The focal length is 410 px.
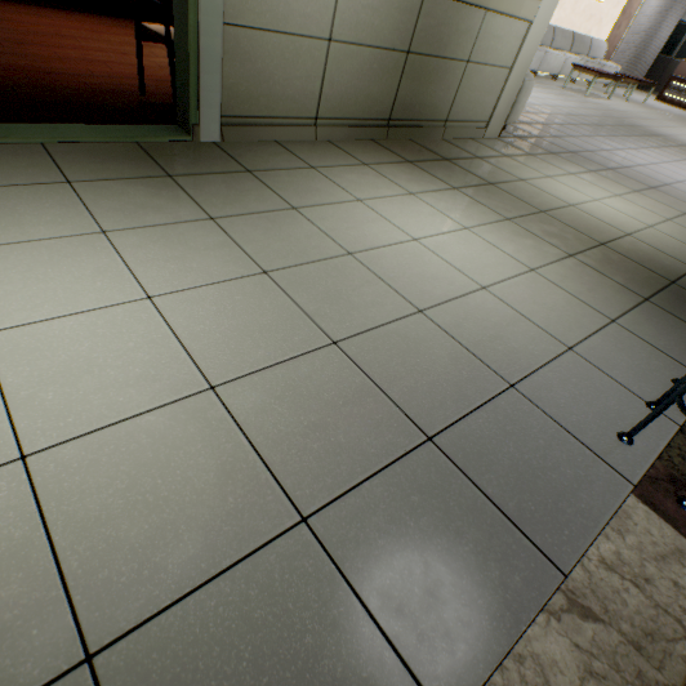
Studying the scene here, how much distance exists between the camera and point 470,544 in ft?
3.55

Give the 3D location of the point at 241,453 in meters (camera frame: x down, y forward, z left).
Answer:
(0.31, 1.12, 0.28)

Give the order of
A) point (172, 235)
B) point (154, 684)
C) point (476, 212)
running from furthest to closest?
point (476, 212), point (172, 235), point (154, 684)

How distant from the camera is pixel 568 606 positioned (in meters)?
1.02

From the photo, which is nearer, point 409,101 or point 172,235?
point 172,235

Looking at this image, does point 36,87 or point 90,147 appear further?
point 36,87

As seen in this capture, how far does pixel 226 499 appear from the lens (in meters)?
1.01

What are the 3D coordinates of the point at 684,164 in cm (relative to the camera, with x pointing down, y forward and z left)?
(-263, 649, -505)

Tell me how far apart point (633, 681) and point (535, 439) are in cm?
67

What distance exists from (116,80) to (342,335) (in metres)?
3.28

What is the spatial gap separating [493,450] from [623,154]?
6.45 m

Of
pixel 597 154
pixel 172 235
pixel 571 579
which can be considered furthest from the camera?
pixel 597 154

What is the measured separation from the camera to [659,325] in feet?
7.57

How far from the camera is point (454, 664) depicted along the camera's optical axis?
87 cm

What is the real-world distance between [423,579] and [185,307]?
1182 mm

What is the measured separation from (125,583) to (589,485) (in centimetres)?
135

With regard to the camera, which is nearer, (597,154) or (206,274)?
(206,274)

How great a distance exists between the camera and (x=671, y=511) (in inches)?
52.6

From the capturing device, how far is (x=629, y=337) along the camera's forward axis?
84.0 inches

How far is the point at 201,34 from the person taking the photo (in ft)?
7.94

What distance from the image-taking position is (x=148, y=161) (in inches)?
93.5

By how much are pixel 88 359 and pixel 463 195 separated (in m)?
2.81

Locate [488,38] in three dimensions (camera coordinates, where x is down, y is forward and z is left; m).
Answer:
(-2.73, 3.92, -1.30)
